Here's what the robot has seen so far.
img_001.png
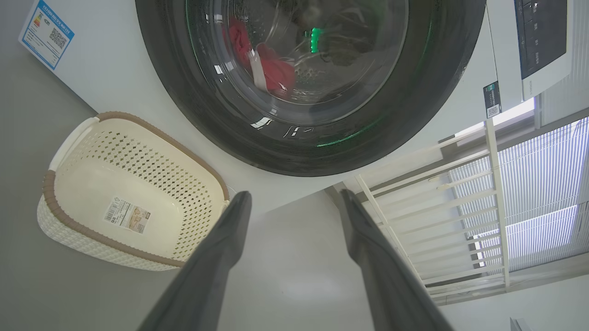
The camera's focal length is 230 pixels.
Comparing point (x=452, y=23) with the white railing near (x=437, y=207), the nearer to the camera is point (x=452, y=23).
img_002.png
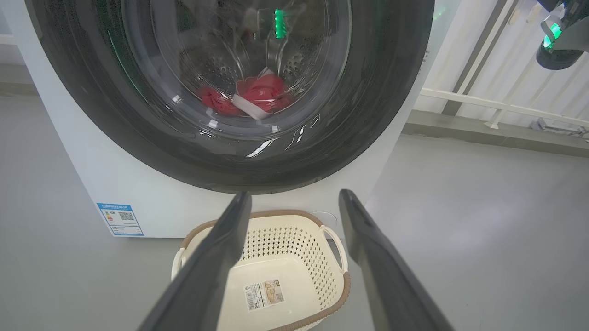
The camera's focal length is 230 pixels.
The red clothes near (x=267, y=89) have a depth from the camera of 44 centimeters.
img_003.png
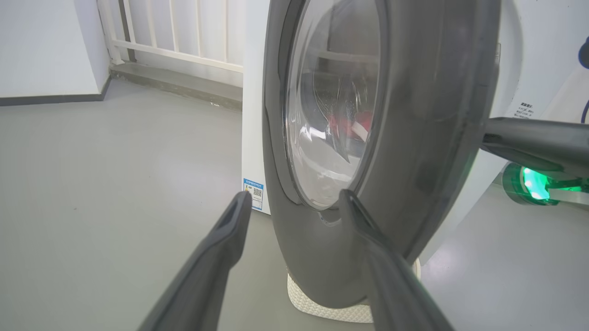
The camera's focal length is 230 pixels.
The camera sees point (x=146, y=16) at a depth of 131 centimeters.
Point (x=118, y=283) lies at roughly 53 centimeters from the camera.
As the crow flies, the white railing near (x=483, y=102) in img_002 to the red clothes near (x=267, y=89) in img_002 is 169 centimeters.
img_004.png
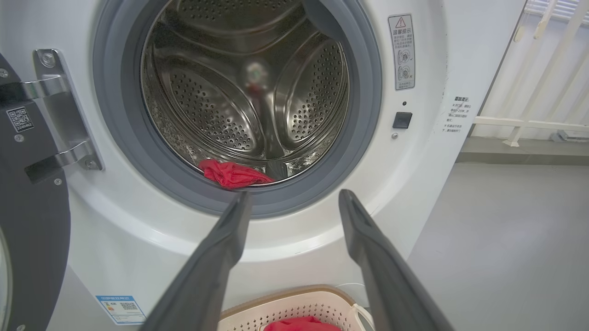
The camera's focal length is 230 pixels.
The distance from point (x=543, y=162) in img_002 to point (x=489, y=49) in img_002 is 82 centimeters.
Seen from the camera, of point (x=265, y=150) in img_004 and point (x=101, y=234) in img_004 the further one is point (x=265, y=150) in img_004.
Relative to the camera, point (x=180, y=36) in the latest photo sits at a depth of 51 centimeters.
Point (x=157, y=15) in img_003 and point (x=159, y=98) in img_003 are 50 centimeters apart.
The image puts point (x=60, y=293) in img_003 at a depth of 49 centimeters.
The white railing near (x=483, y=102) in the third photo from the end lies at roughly 144 centimeters from the camera.
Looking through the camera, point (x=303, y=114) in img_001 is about 45 centimeters away.
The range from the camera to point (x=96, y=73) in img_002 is 29 centimeters.
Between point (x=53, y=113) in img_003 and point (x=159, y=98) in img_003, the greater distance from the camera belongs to point (x=159, y=98) in img_003.
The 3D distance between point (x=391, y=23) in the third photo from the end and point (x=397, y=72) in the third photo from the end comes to 6 centimeters.
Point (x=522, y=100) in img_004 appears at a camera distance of 132 centimeters.
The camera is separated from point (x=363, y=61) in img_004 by 26 centimeters.
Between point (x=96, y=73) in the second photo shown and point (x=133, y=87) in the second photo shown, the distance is 4 centimeters.
